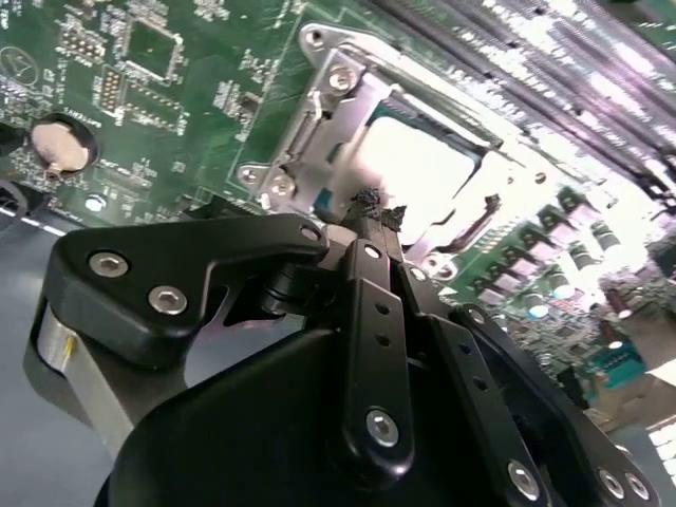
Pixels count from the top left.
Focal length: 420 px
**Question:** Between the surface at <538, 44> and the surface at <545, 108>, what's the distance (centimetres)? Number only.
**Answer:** 2.1

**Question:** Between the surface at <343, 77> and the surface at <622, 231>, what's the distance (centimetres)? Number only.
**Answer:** 12.7

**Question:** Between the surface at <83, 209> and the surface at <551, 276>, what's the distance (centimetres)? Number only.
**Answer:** 20.5

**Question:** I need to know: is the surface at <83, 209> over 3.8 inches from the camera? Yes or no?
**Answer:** yes

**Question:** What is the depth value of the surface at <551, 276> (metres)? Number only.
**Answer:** 0.184

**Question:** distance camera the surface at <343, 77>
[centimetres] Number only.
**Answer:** 13.1

